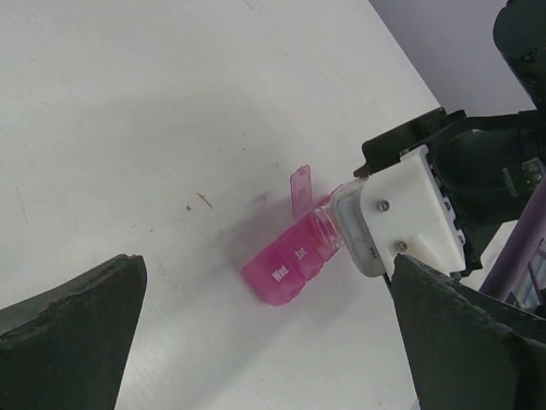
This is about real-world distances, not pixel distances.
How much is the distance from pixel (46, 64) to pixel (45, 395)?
roughly 27.0 centimeters
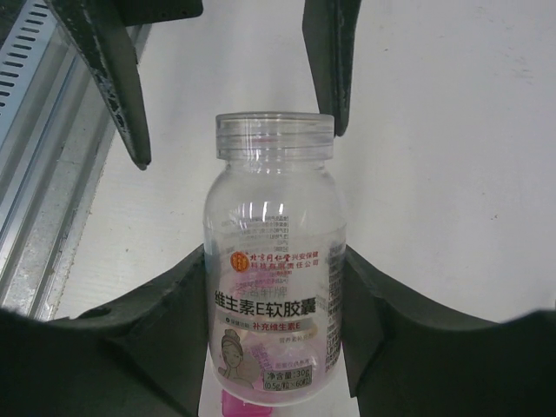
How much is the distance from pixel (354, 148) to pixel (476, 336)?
roughly 33.5 centimeters
